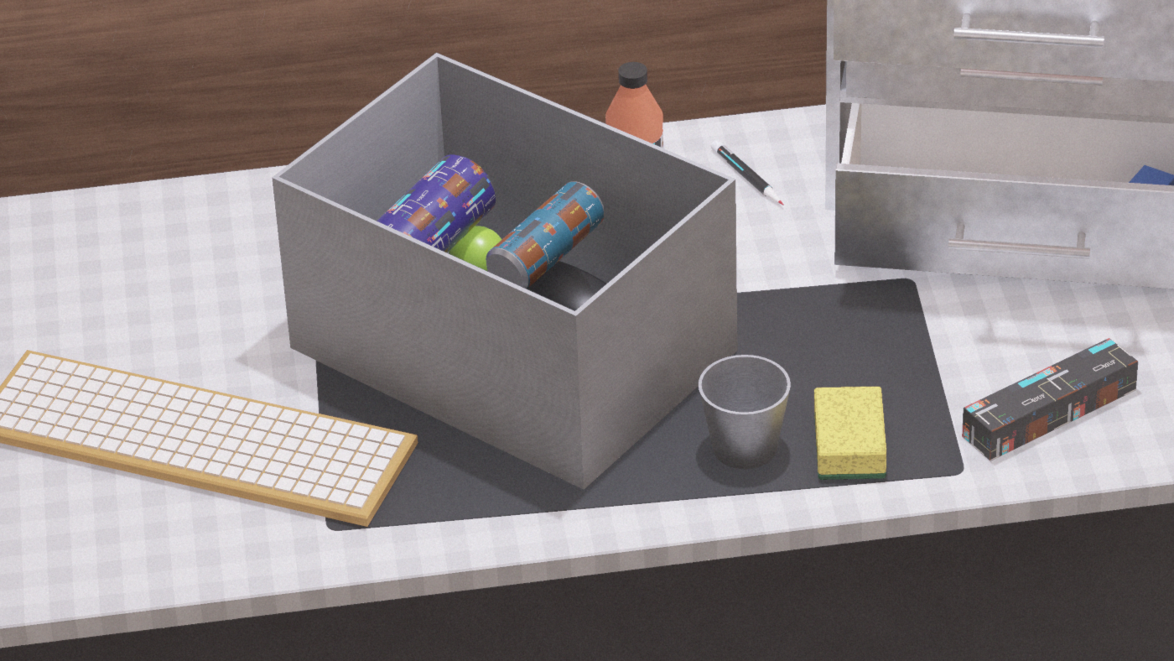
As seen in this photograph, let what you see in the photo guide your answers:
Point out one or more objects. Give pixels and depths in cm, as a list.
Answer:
- keyboard (201, 437): 370.1 cm
- can (546, 235): 368.0 cm

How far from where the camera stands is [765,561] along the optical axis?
14.750ft

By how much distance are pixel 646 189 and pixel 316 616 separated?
36.70 inches

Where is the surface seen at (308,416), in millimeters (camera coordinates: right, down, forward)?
(-279, 86, 3720)

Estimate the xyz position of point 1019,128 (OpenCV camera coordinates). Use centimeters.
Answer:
(45.9, -21.4, 395.1)

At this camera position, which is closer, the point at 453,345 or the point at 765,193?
the point at 453,345

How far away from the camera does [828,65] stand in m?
3.86

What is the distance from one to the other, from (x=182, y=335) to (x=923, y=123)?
0.82m

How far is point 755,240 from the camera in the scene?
12.948 ft

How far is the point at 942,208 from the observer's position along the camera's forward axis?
12.516 ft

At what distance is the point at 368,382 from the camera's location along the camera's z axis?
3777 millimetres

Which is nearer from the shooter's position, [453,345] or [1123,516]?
[453,345]

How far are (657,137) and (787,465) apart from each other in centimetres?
42.5

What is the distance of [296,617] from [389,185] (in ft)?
2.56

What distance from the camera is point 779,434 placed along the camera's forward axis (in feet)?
12.00

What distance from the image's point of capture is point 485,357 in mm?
3632

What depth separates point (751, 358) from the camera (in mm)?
3667
